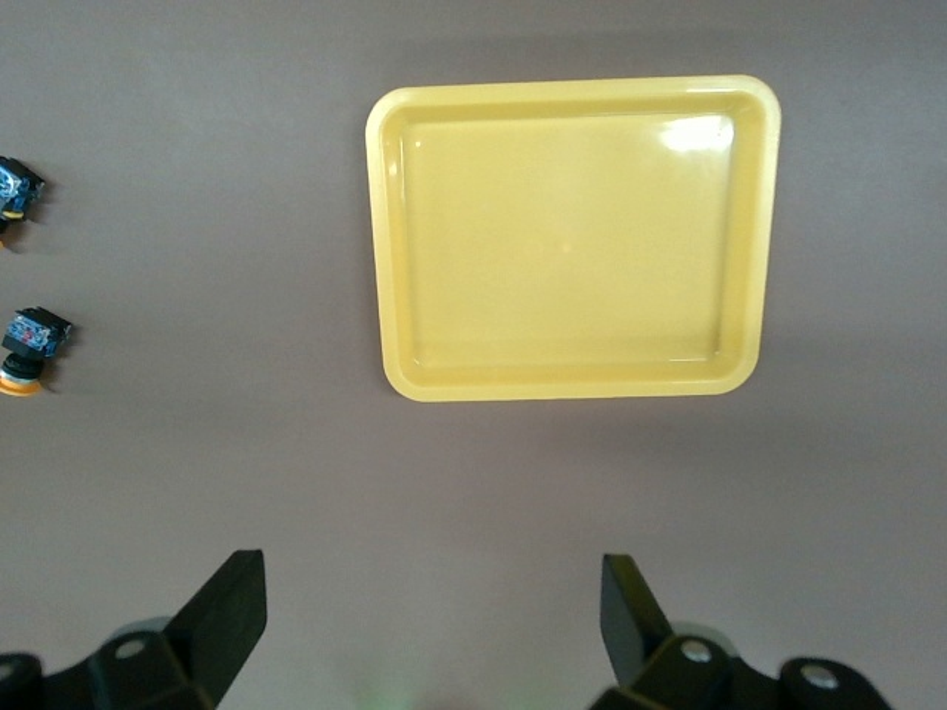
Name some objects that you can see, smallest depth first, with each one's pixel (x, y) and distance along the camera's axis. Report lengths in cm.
1. small blue black toy: [19, 187]; 48.2 cm
2. yellow plastic tray: [592, 238]; 50.6 cm
3. small blue black toy: [34, 336]; 51.5 cm

